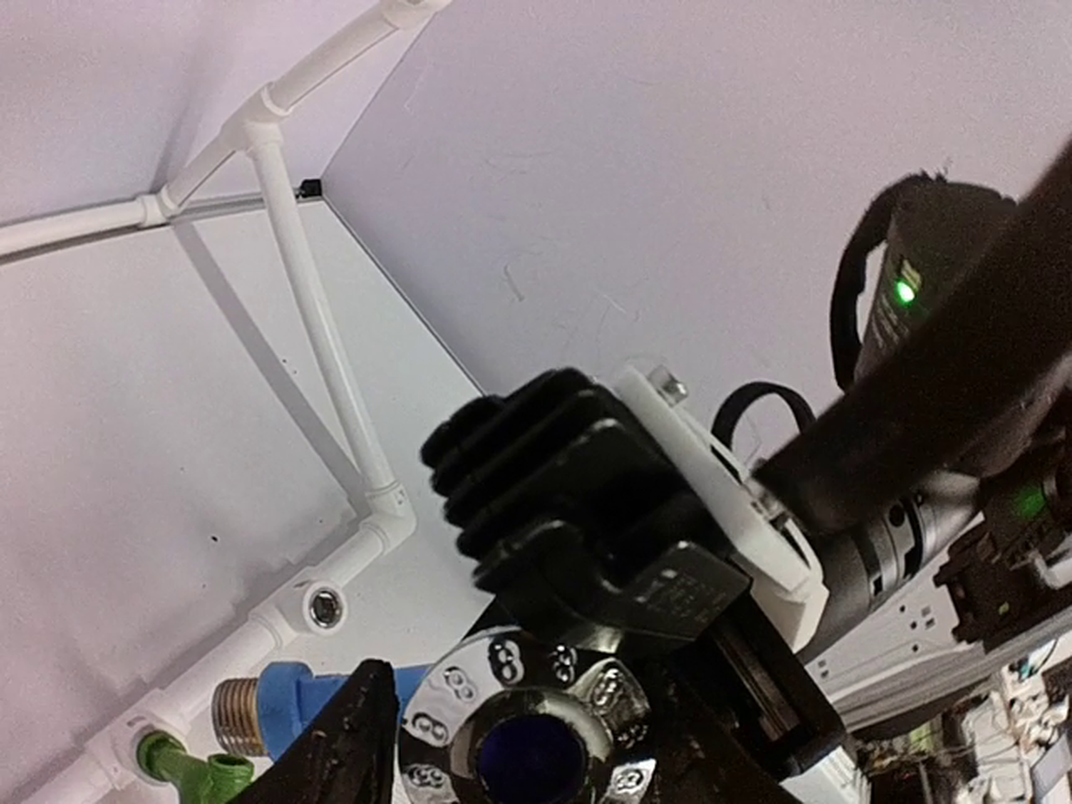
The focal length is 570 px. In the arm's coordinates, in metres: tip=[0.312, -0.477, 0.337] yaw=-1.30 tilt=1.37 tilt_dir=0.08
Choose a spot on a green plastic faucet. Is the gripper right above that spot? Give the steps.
Green plastic faucet: pixel (218, 779)
Where the gripper would land: (523, 680)
Gap right in the image ≈ -0.008 m
Gap up in the image ≈ -0.010 m
Image right, in the arm's axes = (cos(yaw), sin(yaw)) = (cos(-1.30), sin(-1.30)) = (0.267, -0.964)
Image up, in the arm's axes = (-sin(yaw), cos(yaw)) = (0.964, 0.267)
Move = gap right · image right + gap up · image up = -0.008 · (0.267, -0.964) + (-0.010) · (0.964, 0.267) = (-0.012, 0.005) m
Goal = tip + move = (0.312, -0.477) + (-0.012, 0.005) = (0.300, -0.472) m
Length of the move = √((-0.012)² + 0.005²) = 0.013 m
Lined up (within 0.02 m)? 0.013 < 0.02, so yes
